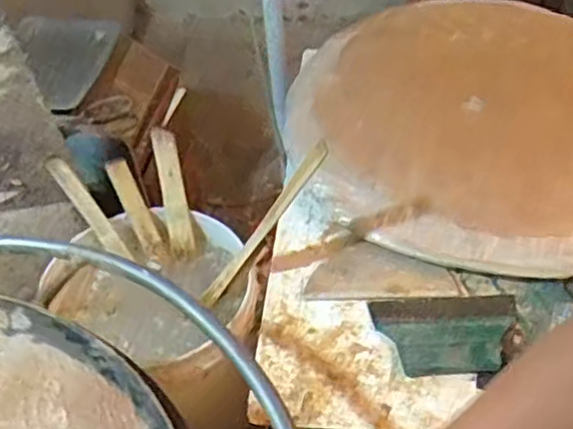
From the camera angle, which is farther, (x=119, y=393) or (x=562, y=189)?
(x=562, y=189)

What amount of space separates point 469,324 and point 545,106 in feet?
1.475

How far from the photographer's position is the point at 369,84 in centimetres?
111.6

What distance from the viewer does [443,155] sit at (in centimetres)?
100.2

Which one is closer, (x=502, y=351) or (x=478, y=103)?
(x=502, y=351)

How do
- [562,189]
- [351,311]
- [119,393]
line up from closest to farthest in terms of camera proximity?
[119,393], [351,311], [562,189]

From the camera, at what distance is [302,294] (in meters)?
0.900

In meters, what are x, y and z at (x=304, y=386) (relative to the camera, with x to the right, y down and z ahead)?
(0.023, 0.214, 0.784)

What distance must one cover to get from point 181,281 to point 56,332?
364 mm

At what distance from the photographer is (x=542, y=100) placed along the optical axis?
1060 mm

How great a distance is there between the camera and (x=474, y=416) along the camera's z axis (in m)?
0.409

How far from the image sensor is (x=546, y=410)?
39.7 cm

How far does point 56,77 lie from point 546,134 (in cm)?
98.9

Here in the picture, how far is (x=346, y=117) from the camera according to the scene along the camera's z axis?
1.054 m

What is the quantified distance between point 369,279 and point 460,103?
15.63 inches

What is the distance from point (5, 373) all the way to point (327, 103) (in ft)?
2.124

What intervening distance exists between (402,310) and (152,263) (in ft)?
1.266

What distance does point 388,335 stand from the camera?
2.719 feet

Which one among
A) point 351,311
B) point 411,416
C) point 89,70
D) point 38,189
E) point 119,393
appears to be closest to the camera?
point 119,393

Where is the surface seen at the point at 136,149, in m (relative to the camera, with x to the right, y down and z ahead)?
(-0.292, -0.125, 1.358)

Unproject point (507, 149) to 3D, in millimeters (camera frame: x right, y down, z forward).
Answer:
(350, -103, 992)

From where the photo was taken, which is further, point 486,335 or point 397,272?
point 397,272

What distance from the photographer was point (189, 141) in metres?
1.997
